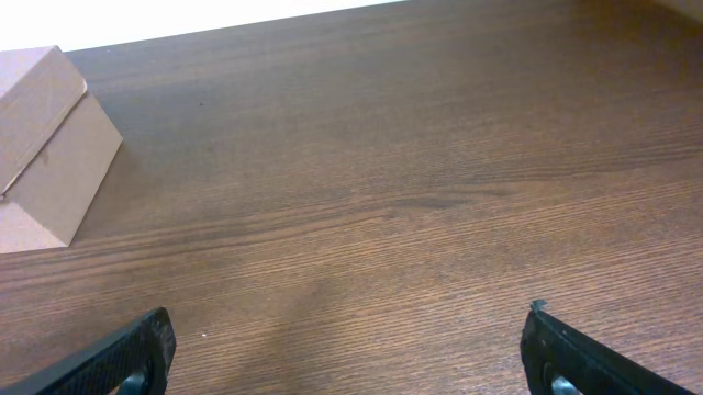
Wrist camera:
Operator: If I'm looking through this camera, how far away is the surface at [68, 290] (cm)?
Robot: 25.0
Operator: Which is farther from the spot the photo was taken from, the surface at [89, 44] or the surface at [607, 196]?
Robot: surface at [89, 44]
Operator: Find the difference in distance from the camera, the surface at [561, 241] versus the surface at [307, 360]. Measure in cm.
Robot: 4.2
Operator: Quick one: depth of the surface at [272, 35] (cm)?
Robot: 51.0
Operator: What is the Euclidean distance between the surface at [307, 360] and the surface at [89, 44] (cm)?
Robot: 57.9
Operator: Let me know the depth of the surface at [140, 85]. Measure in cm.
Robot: 43.9
